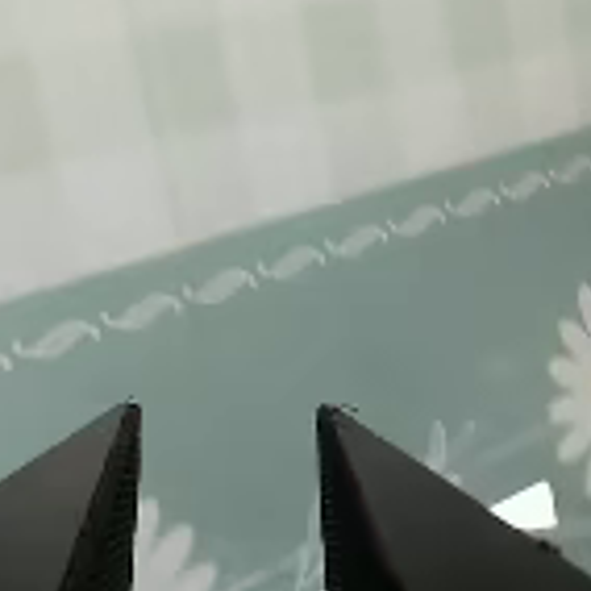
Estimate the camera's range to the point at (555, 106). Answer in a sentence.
Seen from the camera, the point at (555, 106) lies at a depth of 487 millimetres.

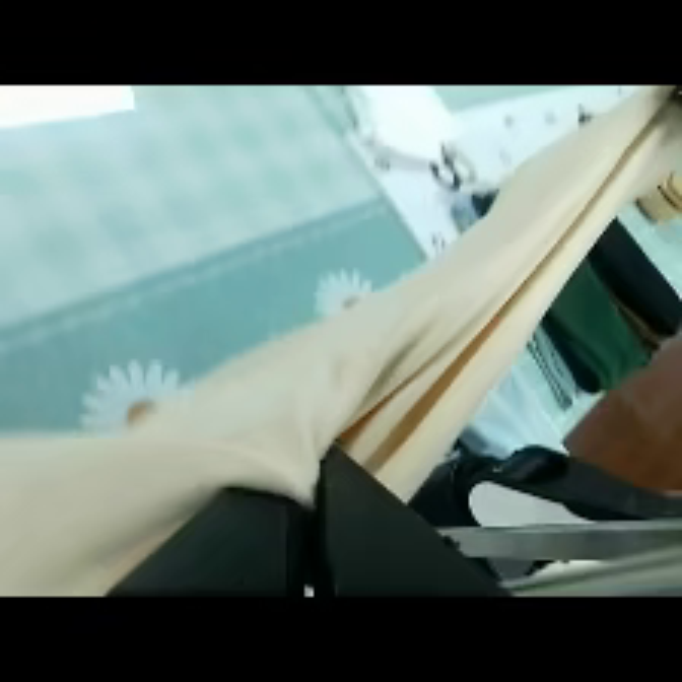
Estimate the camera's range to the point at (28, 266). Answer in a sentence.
Seen from the camera, the point at (28, 266) lies at a depth of 652 millimetres.

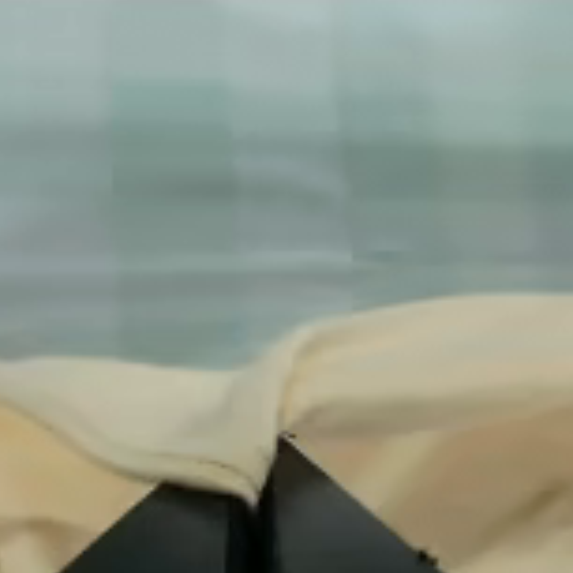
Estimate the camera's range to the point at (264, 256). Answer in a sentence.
Seen from the camera, the point at (264, 256) lies at a depth of 275 millimetres.

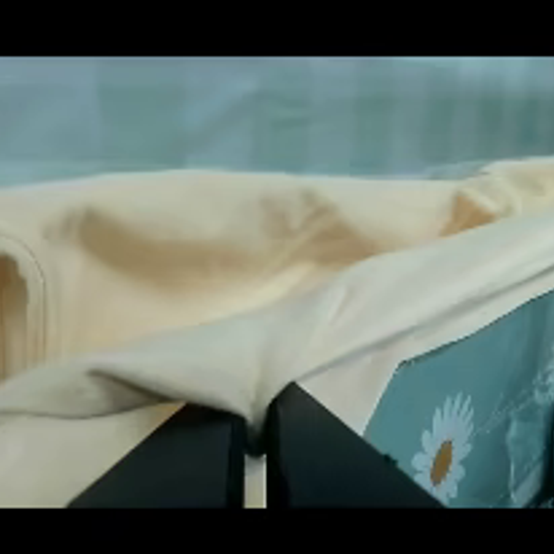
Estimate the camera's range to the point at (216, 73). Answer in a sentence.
Seen from the camera, the point at (216, 73) lies at a depth of 264 millimetres.

